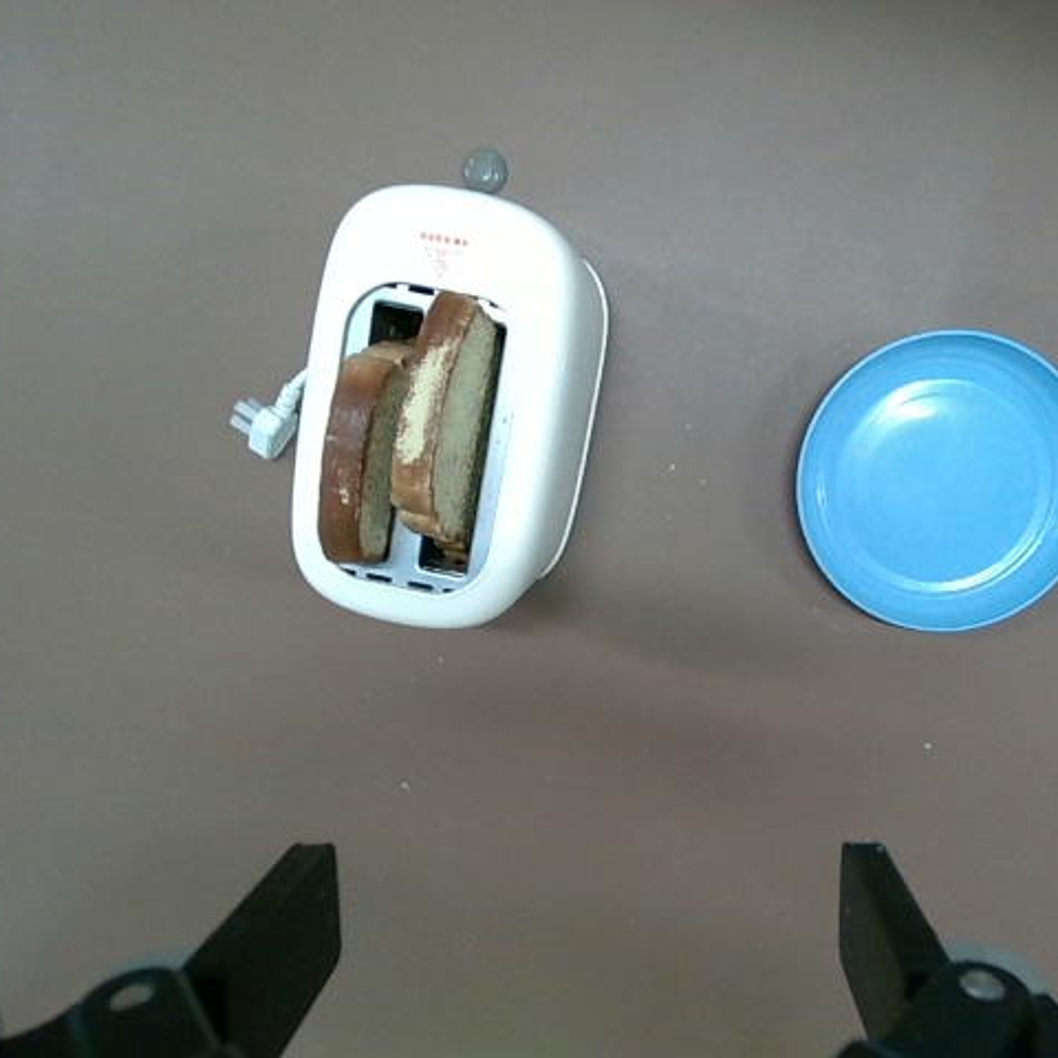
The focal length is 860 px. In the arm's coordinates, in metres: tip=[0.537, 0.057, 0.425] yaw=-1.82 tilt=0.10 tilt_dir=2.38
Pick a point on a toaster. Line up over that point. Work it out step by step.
Toaster: at (543, 441)
Where the gripper would land: (661, 519)
Gap right in the image ≈ -0.053 m
Gap up in the image ≈ 0.064 m
Image right, in the arm's axes = (cos(yaw), sin(yaw)) = (cos(-1.82), sin(-1.82)) = (-0.247, -0.969)
Image up, in the arm's axes = (-sin(yaw), cos(yaw)) = (0.969, -0.247)
Move = gap right × image right + gap up × image up = -0.053 × (-0.247, -0.969) + 0.064 × (0.969, -0.247) = (0.075, 0.036) m
Target = tip + move = (0.537, 0.057) + (0.075, 0.036) = (0.612, 0.093) m
Distance to move = √(0.075² + 0.036²) = 0.083 m
Lined up before the move (within 0.02 m)? 0.083 ≥ 0.02, so no
